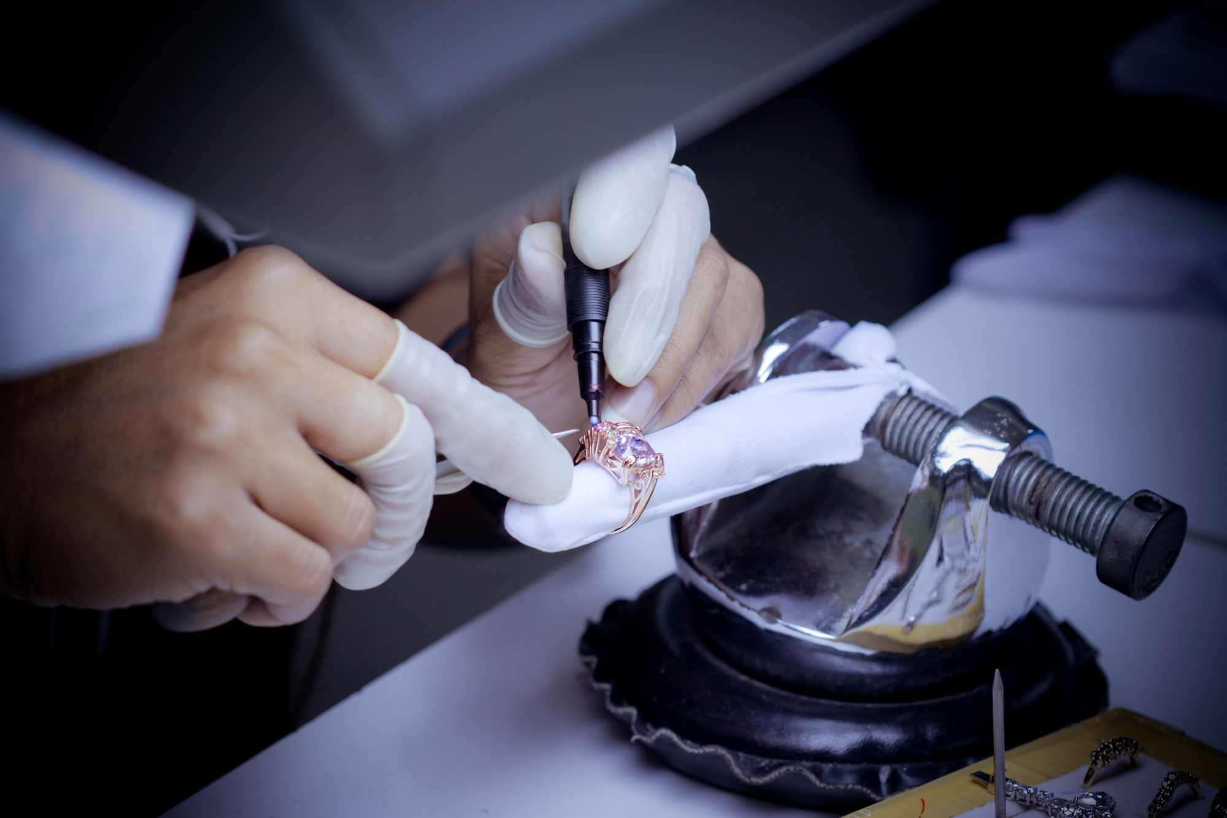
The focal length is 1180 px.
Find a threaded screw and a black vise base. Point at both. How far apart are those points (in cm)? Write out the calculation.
Threaded screw: at (1057, 502), depth ≈ 32.1 cm
Black vise base: at (818, 727), depth ≈ 33.2 cm
Difference across the image ≈ 9.0 cm
Depth difference = 33.2 − 32.1 = 1.1 cm
Total distance = √(difference across the image² + depth difference²) = √(9.0² + 1.1²) = 9.1 cm
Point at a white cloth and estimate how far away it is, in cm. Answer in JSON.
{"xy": [735, 445], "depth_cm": 32.7}
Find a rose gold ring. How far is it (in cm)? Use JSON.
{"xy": [623, 462], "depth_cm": 30.6}
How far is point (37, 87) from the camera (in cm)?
19.9
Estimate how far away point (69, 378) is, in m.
0.267
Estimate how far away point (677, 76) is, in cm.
21.6
